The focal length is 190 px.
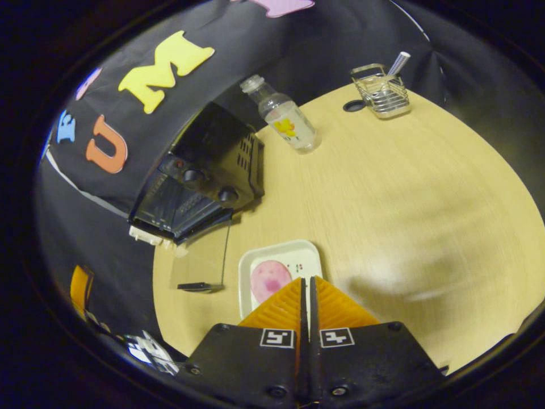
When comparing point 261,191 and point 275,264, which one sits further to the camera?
point 261,191

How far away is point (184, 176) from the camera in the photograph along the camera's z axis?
0.859ft

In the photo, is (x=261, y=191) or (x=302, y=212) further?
(x=261, y=191)

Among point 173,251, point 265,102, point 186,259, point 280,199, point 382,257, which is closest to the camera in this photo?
point 382,257

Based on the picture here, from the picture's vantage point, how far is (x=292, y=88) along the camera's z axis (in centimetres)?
48.8

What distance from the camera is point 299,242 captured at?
241 mm

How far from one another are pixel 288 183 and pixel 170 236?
38.8cm

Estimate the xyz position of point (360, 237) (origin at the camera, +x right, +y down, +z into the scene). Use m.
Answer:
(0.107, 0.046, 0.200)

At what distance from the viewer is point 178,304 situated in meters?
0.43

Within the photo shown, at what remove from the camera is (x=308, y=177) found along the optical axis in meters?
0.31

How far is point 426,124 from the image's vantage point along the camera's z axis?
190mm

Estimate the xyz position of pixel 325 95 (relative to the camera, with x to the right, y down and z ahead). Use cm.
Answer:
(13.9, -37.5, 43.7)

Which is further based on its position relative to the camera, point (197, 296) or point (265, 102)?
point (197, 296)

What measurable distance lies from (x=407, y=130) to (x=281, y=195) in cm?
26.1

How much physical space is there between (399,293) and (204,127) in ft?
1.36

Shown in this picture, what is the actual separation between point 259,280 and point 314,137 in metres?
0.30

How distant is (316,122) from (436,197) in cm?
32.5

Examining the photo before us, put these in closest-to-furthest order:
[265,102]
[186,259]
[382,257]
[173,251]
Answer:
[382,257] < [265,102] < [186,259] < [173,251]

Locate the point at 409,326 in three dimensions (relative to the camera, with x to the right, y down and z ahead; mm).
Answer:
(135, 148, 106)

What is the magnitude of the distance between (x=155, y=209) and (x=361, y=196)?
523 mm

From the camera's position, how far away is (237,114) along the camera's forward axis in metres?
0.59

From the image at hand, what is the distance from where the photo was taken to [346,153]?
10.95 inches

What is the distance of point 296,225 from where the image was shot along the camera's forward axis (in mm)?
276
